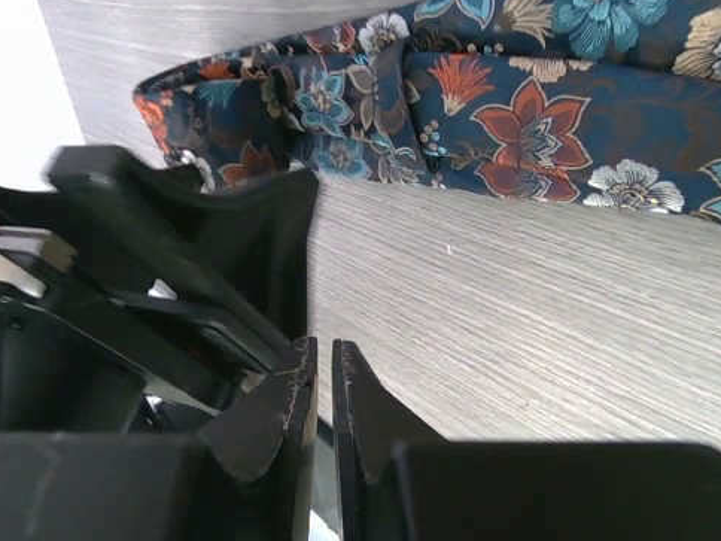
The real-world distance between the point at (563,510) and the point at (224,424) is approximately 6.4 centimeters.
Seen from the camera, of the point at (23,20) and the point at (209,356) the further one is the point at (23,20).
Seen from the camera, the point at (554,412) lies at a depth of 22.8 centimeters.
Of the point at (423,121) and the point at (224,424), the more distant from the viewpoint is the point at (423,121).
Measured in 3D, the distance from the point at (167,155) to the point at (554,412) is 19.7 centimeters.
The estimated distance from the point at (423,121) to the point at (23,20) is 53.0 centimeters.
